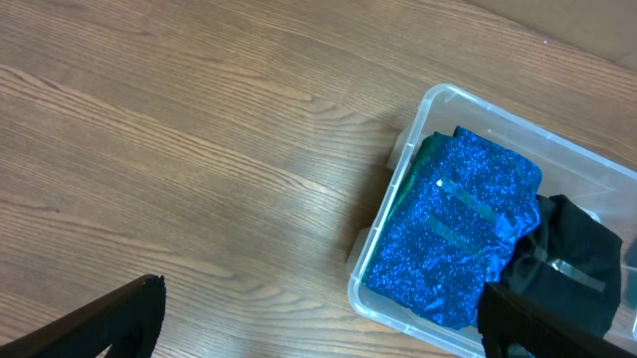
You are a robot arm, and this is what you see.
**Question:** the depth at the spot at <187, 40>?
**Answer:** about 48.9 cm

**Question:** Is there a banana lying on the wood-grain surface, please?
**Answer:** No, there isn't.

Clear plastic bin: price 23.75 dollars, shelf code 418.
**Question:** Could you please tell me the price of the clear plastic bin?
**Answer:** The clear plastic bin's price is 23.75 dollars.

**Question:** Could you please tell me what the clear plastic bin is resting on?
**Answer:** A wood-grain surface.

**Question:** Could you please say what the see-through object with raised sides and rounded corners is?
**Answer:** It is a clear plastic bin.

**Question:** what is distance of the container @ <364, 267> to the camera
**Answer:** about 34.4 cm

